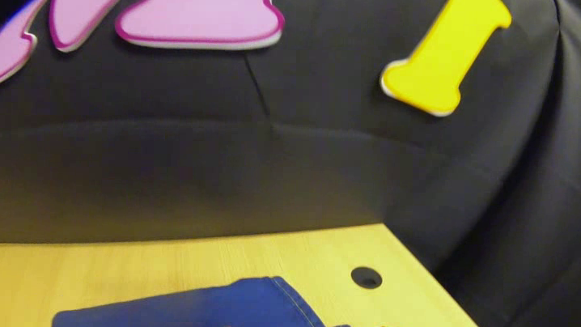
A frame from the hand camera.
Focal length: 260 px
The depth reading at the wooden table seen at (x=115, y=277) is 0.255 meters.
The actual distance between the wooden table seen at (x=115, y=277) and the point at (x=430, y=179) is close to 0.531 meters.
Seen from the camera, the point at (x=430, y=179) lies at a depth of 0.416 meters.
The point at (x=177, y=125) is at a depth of 0.230 meters.
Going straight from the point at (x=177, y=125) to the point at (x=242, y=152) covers 0.077 meters.
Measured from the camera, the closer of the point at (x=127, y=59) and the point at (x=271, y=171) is the point at (x=127, y=59).
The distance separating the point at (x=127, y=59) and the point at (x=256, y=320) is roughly 0.323 meters.
